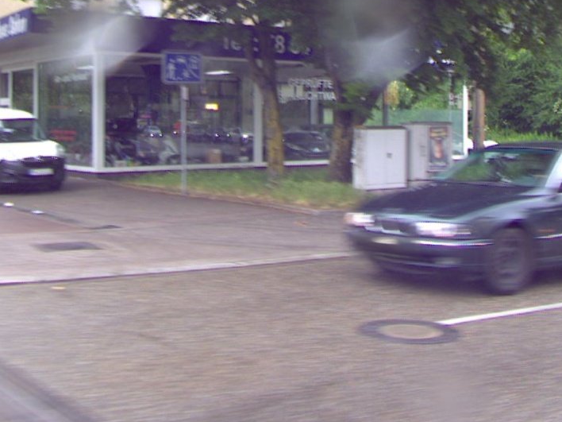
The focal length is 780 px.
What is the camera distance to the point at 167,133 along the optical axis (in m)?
21.6

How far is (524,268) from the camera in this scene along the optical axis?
7.96 metres

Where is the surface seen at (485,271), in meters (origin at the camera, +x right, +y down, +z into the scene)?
(2.18, 0.60, 8.66)

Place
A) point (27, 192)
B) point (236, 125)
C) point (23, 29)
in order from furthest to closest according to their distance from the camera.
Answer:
point (236, 125)
point (23, 29)
point (27, 192)

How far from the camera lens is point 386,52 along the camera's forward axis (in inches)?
596

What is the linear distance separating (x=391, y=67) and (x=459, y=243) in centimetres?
734

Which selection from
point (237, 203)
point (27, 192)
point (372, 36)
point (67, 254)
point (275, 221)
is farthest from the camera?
point (27, 192)

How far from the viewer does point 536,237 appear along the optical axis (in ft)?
26.4

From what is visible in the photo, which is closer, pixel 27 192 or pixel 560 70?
pixel 27 192

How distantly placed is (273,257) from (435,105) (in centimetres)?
5023

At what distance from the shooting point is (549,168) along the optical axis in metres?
10.1

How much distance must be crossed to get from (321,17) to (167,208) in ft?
15.1

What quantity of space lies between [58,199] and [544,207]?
30.2 feet

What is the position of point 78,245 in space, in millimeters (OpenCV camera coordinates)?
(-2439, 397, 9377)

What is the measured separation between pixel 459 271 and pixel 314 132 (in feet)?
59.5

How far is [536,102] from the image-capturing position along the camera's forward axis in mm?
49023

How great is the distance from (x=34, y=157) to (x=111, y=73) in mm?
17574

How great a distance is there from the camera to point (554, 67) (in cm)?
4821

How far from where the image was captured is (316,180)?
14.7 metres

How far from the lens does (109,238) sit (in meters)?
9.92

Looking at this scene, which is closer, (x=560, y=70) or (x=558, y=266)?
(x=558, y=266)

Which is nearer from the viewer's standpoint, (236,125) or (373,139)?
(373,139)

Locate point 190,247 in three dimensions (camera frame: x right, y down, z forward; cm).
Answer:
(-113, 43, 970)
